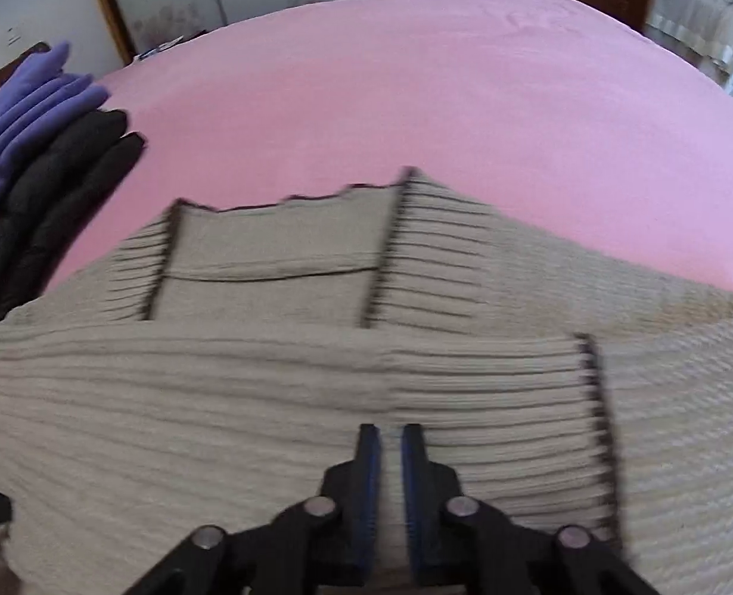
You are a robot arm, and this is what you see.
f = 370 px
Q1. dist the spot at 173,104 to the spot at 643,505 in mm? Roughly is fine. Spell it out.
A1. five hundred seventy-one millimetres

Q2. The spot at 173,104 vs the spot at 524,285, which is nearer the lens?
A2. the spot at 524,285

Q3. Depth reading at the spot at 643,505 in mm? Roughly is fine. Spell it out.
A3. seventy-three millimetres

Q4. Tell me: the spot at 358,178 or the spot at 181,276, which is nearer the camera?
A4. the spot at 181,276

Q5. From where this photo was taken, how far away is the spot at 136,485 in mm? Roughly is fine. Spell it out.
A5. one hundred six millimetres

Q6. From this vantage point, how far off is the spot at 301,266 in mm? Roughly is fine. Spell it out.
A6. one hundred fifty-two millimetres

